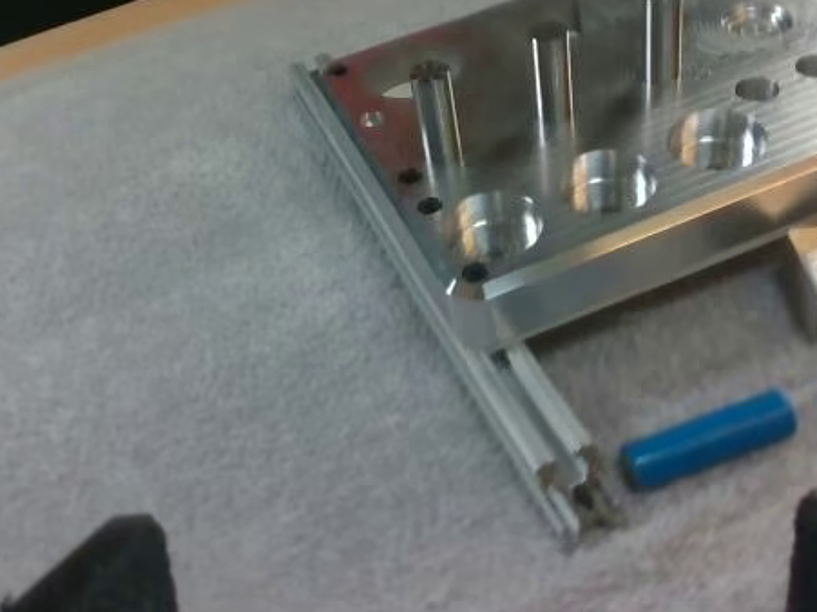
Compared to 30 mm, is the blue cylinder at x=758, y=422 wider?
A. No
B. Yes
A
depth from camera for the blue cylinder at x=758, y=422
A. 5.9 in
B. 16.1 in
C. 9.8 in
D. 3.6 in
B
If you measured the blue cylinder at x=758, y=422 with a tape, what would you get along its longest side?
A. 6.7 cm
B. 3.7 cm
A
